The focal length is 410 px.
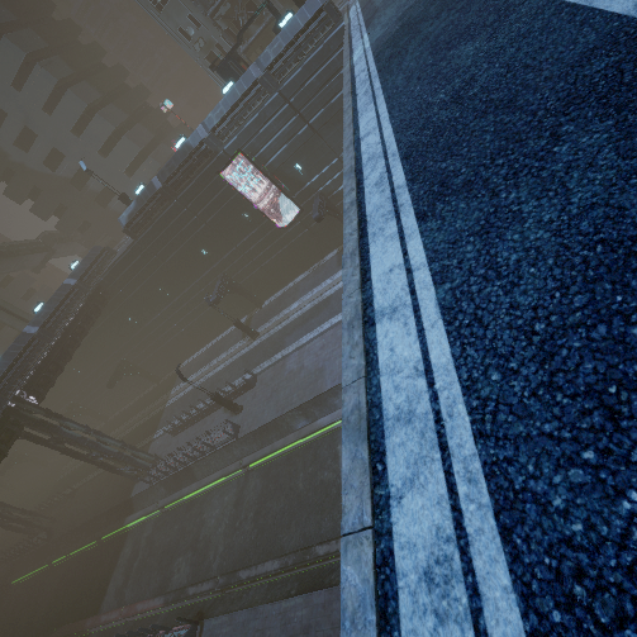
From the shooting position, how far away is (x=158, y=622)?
2533 cm

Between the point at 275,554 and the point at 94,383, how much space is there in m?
37.1

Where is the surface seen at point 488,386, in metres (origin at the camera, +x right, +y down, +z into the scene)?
(1.15, 0.46, 2.70)

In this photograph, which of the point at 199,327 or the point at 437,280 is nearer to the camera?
the point at 437,280

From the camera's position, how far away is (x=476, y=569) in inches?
85.4

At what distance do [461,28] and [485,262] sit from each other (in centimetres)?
640

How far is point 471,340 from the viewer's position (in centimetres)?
302

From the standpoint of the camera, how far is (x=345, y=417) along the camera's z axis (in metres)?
3.53

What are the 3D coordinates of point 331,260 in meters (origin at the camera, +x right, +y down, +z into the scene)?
(1.15, -5.04, 34.35)

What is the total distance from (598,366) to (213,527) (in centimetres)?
2923

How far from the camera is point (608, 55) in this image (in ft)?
12.1

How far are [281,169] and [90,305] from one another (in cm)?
2185

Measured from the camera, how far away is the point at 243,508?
85.1 ft

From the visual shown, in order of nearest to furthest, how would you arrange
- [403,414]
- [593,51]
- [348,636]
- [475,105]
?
[348,636] < [403,414] < [593,51] < [475,105]

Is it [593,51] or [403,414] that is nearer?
[403,414]

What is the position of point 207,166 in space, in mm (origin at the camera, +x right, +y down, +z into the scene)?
(-8328, -11510, 30432)

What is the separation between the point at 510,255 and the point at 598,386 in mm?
1343

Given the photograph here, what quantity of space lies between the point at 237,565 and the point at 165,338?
26120 mm

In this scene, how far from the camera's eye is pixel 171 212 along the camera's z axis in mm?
33222

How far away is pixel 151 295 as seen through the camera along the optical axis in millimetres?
40001

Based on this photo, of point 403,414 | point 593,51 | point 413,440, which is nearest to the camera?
point 413,440

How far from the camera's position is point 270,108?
89.1 feet

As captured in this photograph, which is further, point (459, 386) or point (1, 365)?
point (1, 365)
